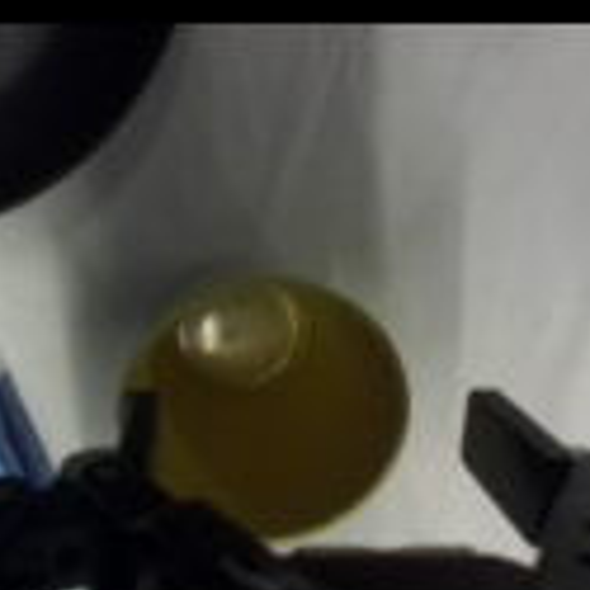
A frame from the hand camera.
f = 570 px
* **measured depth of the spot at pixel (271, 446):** 198 millimeters.
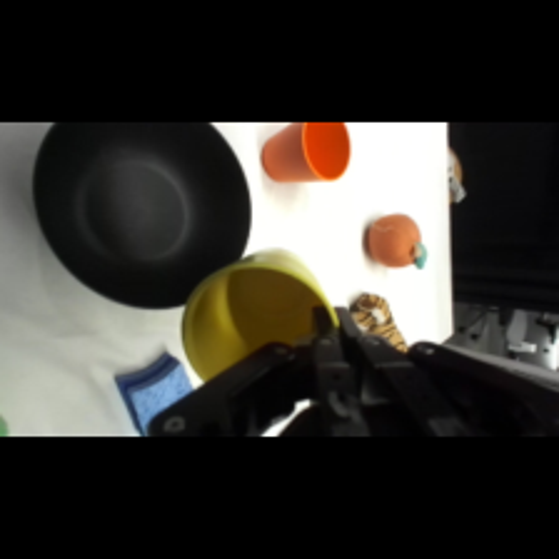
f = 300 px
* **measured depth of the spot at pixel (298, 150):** 321 millimeters.
